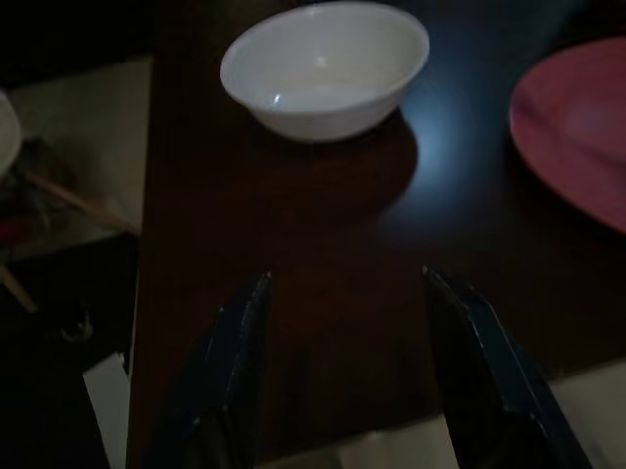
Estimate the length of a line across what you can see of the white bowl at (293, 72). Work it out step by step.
Actual span ≈ 14.6 cm
Endpoints: (219, 72), (419, 72)
Span in the image = 419 − 219 = 200 px
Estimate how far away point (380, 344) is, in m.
0.201
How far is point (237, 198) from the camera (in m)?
0.280
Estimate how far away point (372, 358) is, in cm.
19.8
